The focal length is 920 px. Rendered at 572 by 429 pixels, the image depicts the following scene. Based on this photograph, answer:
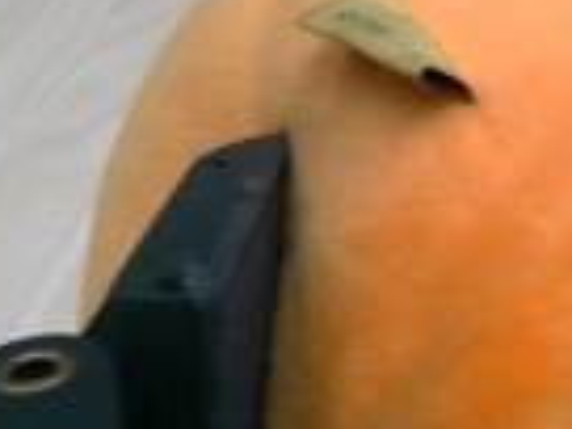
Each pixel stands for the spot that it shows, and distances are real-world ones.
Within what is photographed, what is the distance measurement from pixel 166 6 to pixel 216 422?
0.724ft

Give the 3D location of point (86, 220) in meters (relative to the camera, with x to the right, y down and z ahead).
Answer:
(-0.047, 0.001, 0.233)

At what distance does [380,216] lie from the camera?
87 millimetres

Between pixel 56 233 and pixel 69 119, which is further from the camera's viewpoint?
pixel 69 119

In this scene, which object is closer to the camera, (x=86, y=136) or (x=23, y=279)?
(x=23, y=279)

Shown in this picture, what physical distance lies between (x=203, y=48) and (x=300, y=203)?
31 mm

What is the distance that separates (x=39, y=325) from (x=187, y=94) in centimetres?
11.9

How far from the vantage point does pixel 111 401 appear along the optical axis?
6.5 cm

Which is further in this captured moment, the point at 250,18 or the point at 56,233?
the point at 56,233

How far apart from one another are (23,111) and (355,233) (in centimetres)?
19.2

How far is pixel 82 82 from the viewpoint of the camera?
0.265 m

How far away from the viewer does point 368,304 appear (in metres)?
0.086

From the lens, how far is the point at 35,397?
0.216ft

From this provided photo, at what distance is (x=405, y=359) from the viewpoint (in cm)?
8.3

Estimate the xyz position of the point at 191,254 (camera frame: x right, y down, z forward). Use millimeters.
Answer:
(-7, 3, 77)

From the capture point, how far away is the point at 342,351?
0.087 metres

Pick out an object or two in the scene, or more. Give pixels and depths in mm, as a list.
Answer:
- small tan tag (380, 31): 89 mm

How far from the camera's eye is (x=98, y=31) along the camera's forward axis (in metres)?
0.277
